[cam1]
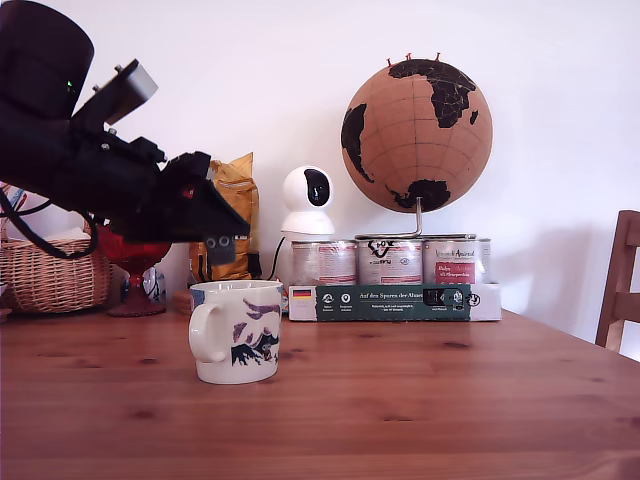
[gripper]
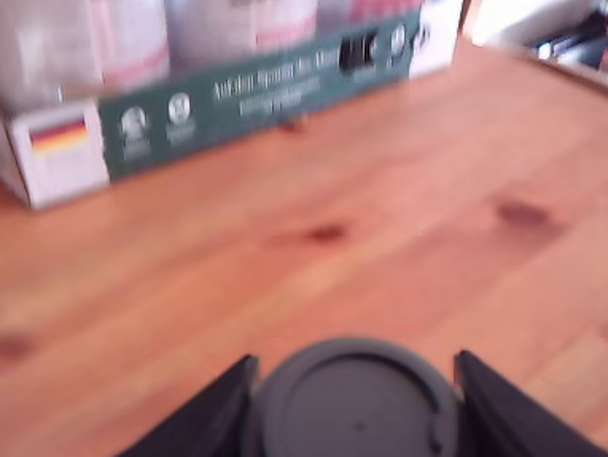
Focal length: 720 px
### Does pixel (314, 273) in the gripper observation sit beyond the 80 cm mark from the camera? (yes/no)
no

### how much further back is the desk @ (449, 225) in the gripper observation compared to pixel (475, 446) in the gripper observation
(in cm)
Looks like 27.9 cm.

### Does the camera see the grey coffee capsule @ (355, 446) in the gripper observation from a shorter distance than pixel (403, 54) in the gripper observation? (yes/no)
yes

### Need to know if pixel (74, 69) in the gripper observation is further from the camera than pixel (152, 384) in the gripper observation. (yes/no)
yes

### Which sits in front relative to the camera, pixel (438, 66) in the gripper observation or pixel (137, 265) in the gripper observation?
It's pixel (137, 265) in the gripper observation.

